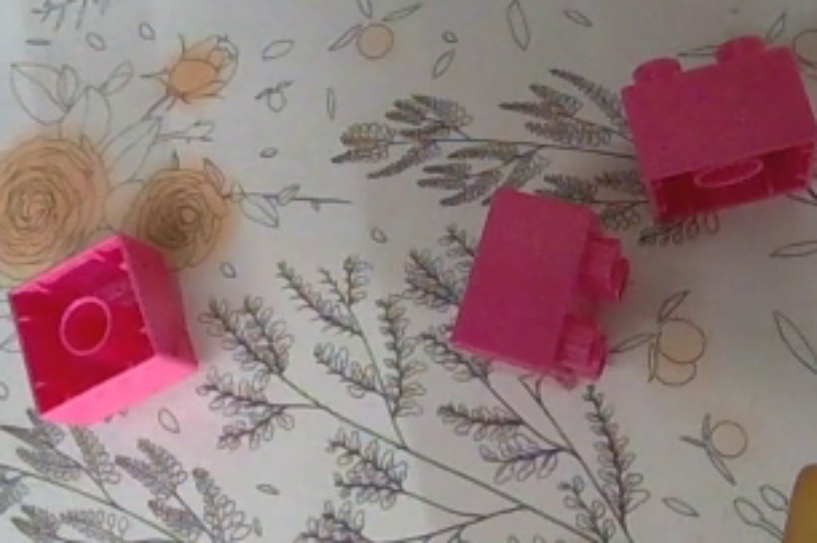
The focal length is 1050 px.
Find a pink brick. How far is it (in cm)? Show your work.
Pixel: (105, 341)
Edges: (28, 368), (177, 294)
Span in pixels = √((177 − 28)² + (368 − 294)²) = 166 px
True span ≈ 3.6 cm
Depth = focal length × true span / span in pixels = 1050 × 3.6 / 166 = 22.8 cm
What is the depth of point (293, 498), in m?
0.225
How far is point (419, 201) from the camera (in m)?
0.238
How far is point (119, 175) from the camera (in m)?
0.268
